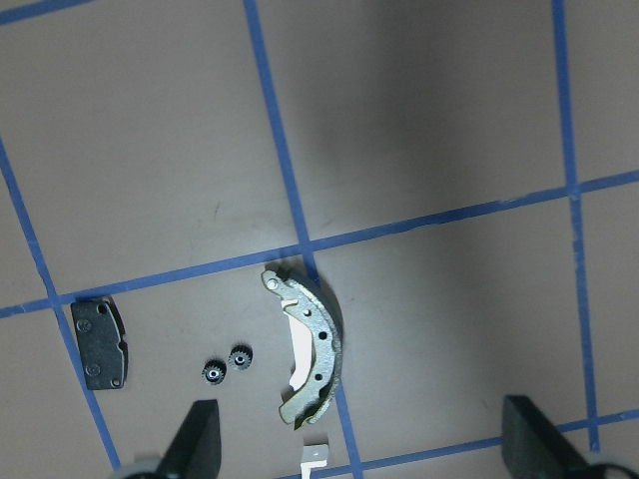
From the viewpoint of this photo, the small black bearing gear at <214, 371> is 18.4 inches away.
The TCP must translate sideways to align with the small black bearing gear at <214, 371>, by 4.9 inches to the left.
